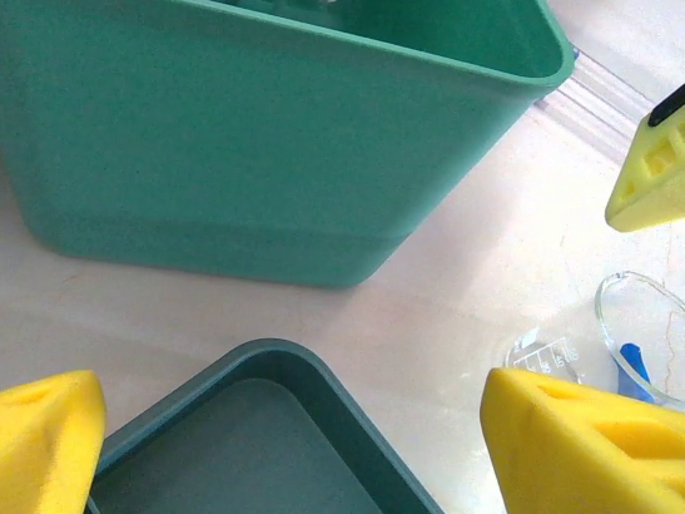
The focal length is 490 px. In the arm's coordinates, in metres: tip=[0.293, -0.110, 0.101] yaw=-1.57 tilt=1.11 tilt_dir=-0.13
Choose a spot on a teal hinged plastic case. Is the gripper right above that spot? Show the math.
Teal hinged plastic case: at (261, 138)
Going straight down, the gripper lands at: (226, 472)
Error right in the image: about -0.009 m, after correcting for the viewing angle (in raw pixels, the point is right of the landing spot)
Error up in the image: about 0.064 m
Image right, in the arm's axes = (cos(yaw), sin(yaw)) = (cos(-1.57), sin(-1.57)) = (0.001, -1.000)
Image up, in the arm's axes = (-sin(yaw), cos(yaw)) = (1.000, 0.001)
Move = error right * image right + error up * image up = -0.009 * (0.001, -1.000) + 0.064 * (1.000, 0.001) = (0.064, 0.009) m
Goal = tip + move = (0.293, -0.110) + (0.064, 0.009) = (0.357, -0.101) m
Distance to move = sqrt(0.064^2 + 0.009^2) = 0.065 m
Lined up (within 0.02 m)? 0.065 >= 0.02, so no
